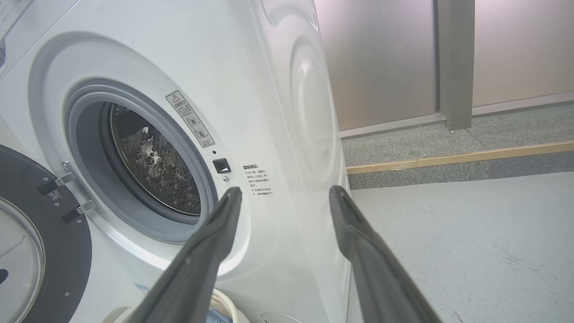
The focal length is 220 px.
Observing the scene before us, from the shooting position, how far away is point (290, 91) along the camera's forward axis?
322mm

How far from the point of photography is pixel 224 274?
430mm

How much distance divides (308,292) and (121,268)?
57.4 centimetres

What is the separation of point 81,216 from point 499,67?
58.42 inches

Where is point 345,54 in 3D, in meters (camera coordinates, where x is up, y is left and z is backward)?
(0.488, -0.282, -1.002)

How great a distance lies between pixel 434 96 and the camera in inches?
39.24

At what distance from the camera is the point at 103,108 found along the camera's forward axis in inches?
16.50

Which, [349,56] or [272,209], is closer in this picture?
[272,209]

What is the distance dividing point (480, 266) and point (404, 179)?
1.302ft

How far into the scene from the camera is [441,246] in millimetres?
622

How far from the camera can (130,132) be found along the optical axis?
541mm

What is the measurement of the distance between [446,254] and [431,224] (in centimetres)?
12.1

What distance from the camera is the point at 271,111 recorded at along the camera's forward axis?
25.9cm

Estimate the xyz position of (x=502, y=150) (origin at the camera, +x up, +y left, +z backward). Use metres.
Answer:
(0.037, -0.763, -0.734)

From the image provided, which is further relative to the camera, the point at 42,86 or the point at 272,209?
the point at 42,86

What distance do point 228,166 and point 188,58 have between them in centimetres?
14.4

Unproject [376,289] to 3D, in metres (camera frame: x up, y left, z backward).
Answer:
(-0.037, -0.027, -0.062)

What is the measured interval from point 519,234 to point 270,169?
2.511ft

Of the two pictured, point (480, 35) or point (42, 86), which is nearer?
point (42, 86)

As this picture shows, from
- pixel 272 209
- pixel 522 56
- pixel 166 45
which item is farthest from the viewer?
pixel 522 56

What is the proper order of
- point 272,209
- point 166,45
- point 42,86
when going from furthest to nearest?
point 42,86 > point 272,209 > point 166,45

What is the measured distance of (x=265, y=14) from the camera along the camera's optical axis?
27.1 cm

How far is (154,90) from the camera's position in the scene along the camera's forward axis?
0.293 metres
